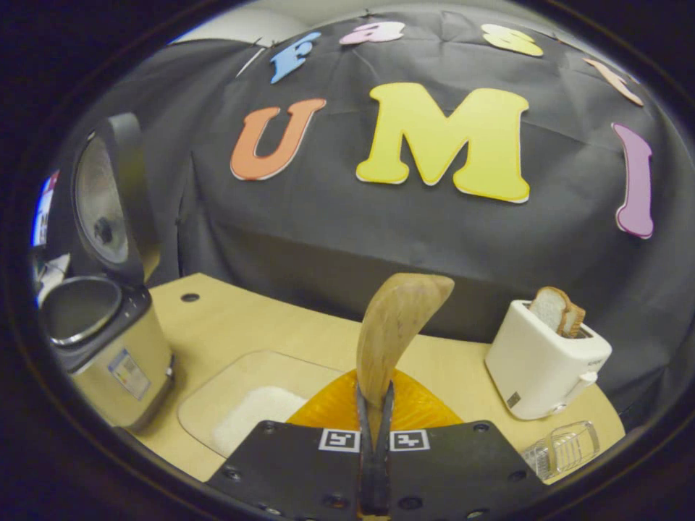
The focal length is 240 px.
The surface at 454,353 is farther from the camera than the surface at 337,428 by 355 millimetres.
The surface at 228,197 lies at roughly 698 millimetres from the camera.
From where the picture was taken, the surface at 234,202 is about 687 millimetres away.
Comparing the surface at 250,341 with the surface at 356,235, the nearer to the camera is the surface at 250,341.
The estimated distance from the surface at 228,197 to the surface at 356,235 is 485 millimetres.
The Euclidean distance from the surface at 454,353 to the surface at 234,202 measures 775 millimetres.
